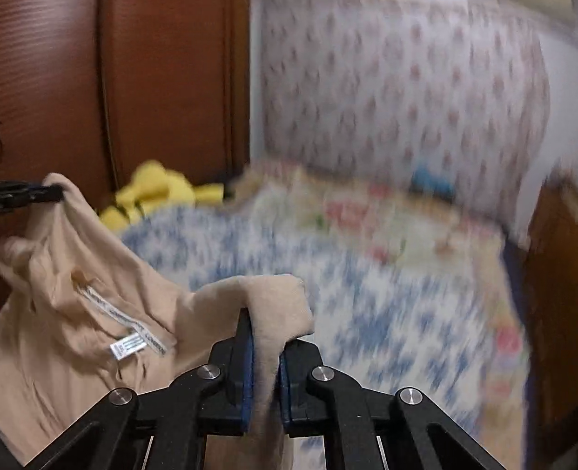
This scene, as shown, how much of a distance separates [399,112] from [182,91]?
58.50 inches

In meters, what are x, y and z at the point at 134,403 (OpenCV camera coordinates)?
(-0.039, 0.044, 0.058)

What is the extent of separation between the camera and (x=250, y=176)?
4.828ft

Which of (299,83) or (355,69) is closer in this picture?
(355,69)

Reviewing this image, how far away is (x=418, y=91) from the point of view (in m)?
1.702

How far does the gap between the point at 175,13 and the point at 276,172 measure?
0.986 meters

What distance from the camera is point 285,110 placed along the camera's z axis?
2235 mm

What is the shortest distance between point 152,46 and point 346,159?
165.1 cm

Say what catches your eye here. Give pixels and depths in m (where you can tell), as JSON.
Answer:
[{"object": "white label", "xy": [126, 345]}, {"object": "wooden wardrobe", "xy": [84, 73], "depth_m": 0.701}]

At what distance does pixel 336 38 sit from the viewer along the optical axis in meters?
1.773

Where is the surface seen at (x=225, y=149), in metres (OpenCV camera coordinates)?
(-0.341, -0.464, 1.486)

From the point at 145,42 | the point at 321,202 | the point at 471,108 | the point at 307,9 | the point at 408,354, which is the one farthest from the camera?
the point at 307,9

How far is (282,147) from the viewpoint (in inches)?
94.81

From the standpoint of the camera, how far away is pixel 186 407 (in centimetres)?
5.9

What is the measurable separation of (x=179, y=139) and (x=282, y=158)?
1370mm

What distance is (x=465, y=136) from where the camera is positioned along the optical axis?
1662 mm

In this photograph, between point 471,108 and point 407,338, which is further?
point 471,108

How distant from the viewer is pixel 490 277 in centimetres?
89.1
